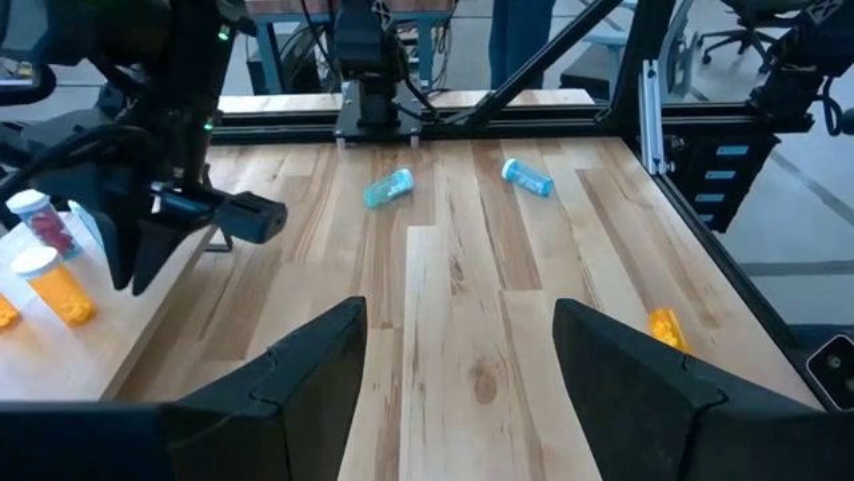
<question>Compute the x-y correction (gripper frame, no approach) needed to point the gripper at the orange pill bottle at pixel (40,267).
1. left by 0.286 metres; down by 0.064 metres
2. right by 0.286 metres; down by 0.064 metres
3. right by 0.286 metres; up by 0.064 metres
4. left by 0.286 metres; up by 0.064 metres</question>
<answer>1</answer>
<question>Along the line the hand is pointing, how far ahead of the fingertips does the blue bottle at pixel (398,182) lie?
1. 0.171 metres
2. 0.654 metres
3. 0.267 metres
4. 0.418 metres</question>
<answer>4</answer>
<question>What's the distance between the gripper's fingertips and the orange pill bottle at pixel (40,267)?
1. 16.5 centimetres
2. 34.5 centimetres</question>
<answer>2</answer>
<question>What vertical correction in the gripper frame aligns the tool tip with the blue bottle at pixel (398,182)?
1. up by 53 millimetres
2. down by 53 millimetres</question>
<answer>2</answer>
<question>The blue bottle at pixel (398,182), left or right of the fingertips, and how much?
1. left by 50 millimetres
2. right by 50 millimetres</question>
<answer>1</answer>
